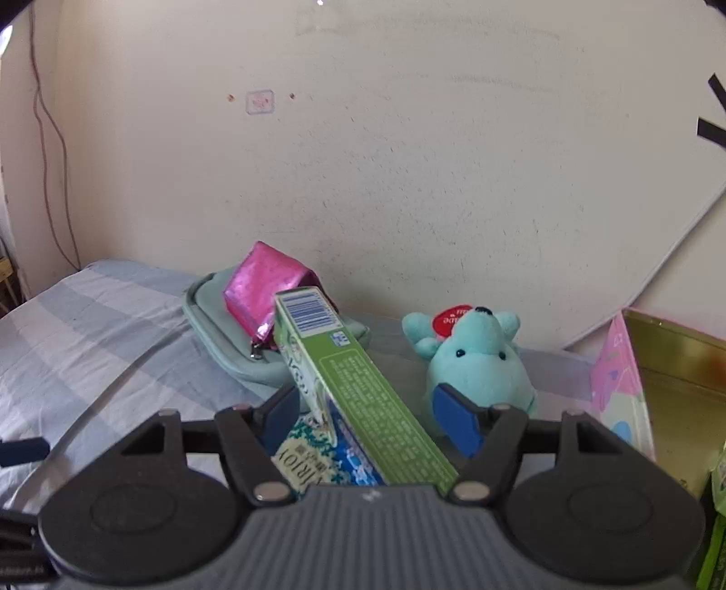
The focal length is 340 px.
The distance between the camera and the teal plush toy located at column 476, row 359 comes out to 19 cm.
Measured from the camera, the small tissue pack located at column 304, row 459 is 16 cm away.
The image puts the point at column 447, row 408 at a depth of 12 cm.
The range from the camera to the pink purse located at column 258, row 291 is 26 cm.
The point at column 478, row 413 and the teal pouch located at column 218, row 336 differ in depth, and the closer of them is the point at column 478, row 413.
